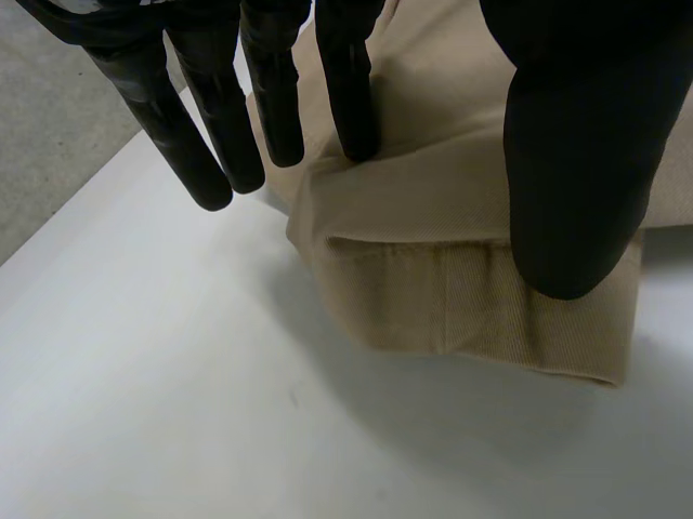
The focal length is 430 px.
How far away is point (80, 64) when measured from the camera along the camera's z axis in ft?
1.63

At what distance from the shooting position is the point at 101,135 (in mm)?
538

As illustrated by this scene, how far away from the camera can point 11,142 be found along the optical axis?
0.49 metres

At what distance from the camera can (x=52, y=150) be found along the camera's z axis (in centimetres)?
51.6

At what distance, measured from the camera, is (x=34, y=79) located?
18.82 inches

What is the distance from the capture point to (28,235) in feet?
1.74

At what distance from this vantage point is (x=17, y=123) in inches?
19.14

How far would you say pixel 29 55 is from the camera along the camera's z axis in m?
0.47
